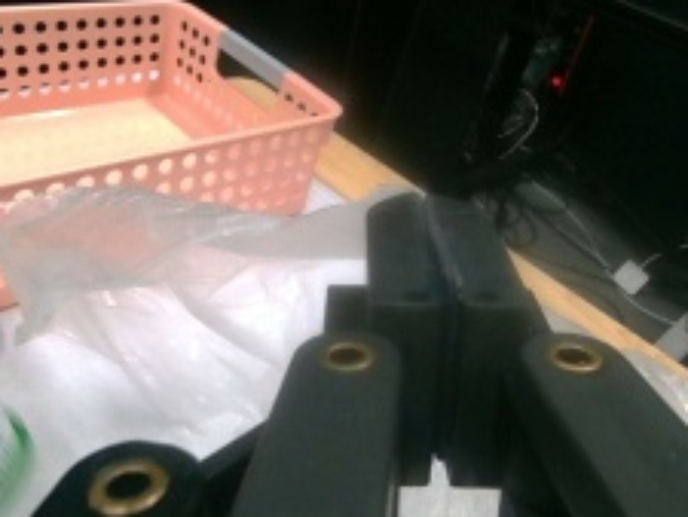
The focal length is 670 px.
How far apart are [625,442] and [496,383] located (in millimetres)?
22

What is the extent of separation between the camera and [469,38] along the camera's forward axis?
1498mm

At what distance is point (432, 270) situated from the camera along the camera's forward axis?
3.51 inches

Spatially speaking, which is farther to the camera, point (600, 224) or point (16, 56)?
point (600, 224)

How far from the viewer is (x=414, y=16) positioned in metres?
1.425

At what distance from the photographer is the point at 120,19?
0.514 m

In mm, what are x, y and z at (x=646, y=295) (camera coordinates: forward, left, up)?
(1681, -780, -94)

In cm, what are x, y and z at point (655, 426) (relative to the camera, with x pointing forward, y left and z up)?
(6.0, -2.9, -1.5)

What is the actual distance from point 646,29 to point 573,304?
667 mm

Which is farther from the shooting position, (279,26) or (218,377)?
(279,26)

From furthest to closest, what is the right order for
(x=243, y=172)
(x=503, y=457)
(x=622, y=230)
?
(x=622, y=230), (x=243, y=172), (x=503, y=457)

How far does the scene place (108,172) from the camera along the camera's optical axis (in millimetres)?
338

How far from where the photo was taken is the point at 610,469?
55mm

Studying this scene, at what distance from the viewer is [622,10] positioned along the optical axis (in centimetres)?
97.2

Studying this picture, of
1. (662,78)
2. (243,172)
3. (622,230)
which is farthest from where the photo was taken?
(622,230)

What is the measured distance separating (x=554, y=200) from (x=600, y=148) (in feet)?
0.725

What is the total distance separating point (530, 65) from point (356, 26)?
24.78 inches

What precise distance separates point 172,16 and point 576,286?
1.394m

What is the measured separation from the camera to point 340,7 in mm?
1465

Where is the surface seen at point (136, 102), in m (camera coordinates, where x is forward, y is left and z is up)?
(0.552, 0.171, 0.130)

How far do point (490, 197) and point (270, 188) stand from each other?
1.609m

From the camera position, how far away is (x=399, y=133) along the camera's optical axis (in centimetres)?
159.1

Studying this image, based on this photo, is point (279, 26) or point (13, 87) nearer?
point (13, 87)
